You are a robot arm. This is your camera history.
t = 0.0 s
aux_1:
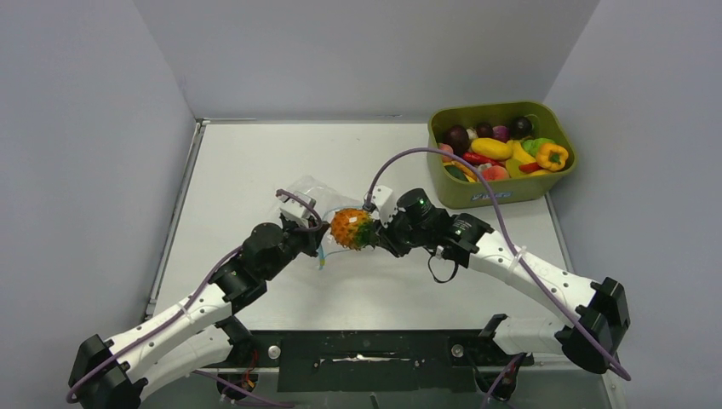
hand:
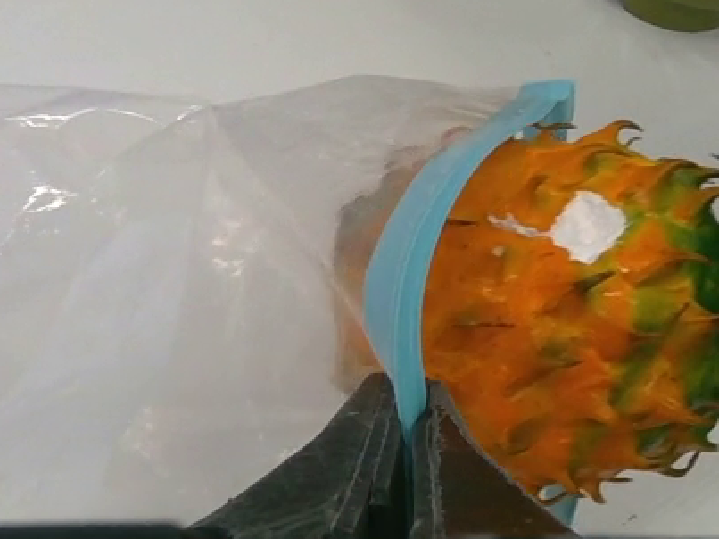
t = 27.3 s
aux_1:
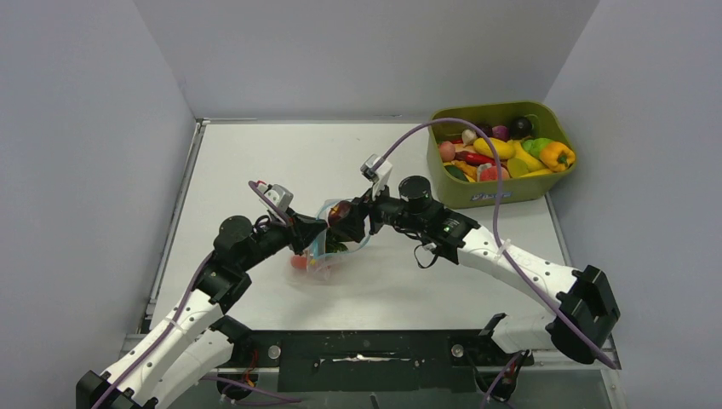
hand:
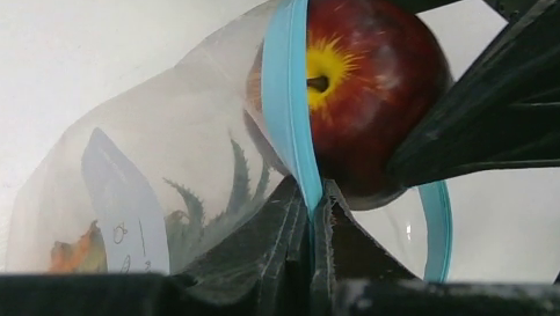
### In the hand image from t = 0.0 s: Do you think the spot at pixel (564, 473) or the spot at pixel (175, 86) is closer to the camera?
The spot at pixel (564, 473)

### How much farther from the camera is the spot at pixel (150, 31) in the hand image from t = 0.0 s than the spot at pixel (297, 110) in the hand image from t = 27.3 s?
299 millimetres

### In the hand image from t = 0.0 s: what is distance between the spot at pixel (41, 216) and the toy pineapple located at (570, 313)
Approximately 273 millimetres

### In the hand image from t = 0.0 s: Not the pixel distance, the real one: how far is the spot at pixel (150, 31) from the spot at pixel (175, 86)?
Approximately 41 millimetres

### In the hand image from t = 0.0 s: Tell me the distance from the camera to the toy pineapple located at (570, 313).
Approximately 166 millimetres

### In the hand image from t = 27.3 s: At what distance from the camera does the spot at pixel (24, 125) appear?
Approximately 387 millimetres

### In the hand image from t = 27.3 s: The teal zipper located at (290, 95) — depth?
Approximately 140 millimetres

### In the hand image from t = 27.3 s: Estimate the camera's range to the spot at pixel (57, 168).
Approximately 374 millimetres

